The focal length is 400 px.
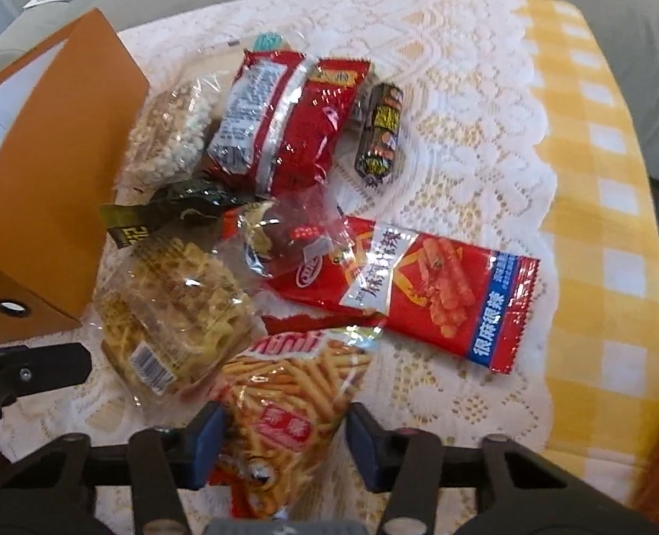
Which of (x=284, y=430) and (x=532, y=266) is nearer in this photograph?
(x=284, y=430)

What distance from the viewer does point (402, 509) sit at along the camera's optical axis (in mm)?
61

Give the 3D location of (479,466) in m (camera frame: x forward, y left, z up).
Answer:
(0.080, -0.035, -0.043)

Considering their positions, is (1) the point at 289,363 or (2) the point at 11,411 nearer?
(1) the point at 289,363

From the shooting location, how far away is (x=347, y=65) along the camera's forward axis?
0.261 meters

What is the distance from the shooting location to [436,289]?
0.201 m

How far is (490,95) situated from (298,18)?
0.772 feet

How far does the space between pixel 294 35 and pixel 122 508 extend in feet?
1.398

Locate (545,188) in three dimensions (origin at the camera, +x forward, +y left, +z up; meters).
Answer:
(0.227, -0.134, 0.051)

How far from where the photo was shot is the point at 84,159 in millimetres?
268

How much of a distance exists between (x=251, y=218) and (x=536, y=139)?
19.7 cm

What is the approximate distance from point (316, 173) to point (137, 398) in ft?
0.562

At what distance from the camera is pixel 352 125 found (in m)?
0.277

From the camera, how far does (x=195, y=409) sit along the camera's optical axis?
199mm

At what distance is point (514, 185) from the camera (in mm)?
231

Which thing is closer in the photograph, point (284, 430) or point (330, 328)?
point (284, 430)

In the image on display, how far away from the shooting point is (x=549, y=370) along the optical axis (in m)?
0.179

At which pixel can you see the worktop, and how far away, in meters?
(483, 125), 0.262 meters
